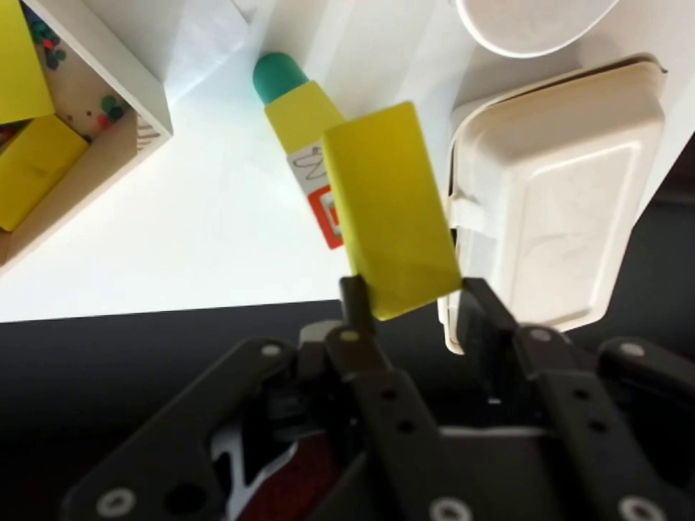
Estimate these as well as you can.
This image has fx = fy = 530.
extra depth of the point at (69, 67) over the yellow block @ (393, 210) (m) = 0.12
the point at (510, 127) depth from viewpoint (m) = 0.34
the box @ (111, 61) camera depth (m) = 0.24
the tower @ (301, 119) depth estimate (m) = 0.24
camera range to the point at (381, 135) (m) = 0.16
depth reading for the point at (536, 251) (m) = 0.39
